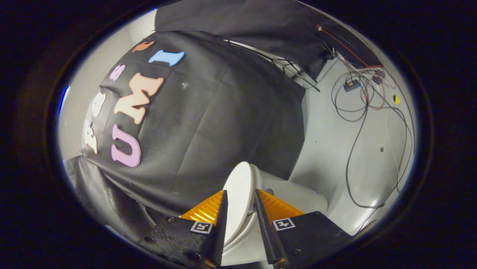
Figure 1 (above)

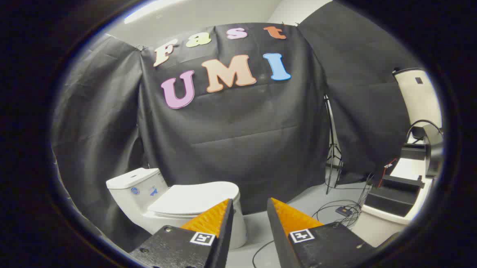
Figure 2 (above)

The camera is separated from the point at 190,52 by thirty-two inches.
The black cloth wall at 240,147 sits thirty inches from the camera.
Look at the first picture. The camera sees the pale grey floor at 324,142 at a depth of seventeen inches.
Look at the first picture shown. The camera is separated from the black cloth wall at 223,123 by twenty-one inches.
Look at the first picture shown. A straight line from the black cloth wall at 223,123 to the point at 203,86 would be nine inches long.
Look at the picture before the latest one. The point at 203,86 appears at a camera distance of twenty inches.
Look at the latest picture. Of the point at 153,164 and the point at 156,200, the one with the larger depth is the point at 153,164.
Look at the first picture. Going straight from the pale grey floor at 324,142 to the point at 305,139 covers six inches.
